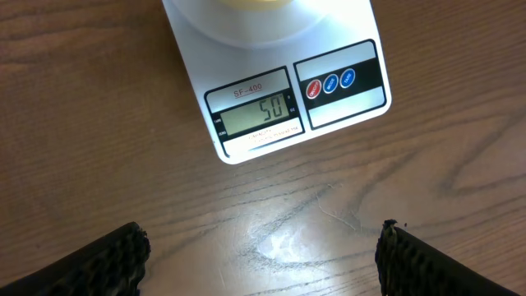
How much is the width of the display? 0.018 m
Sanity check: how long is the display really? 0.051 m
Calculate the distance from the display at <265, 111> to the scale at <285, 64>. 0.039 m
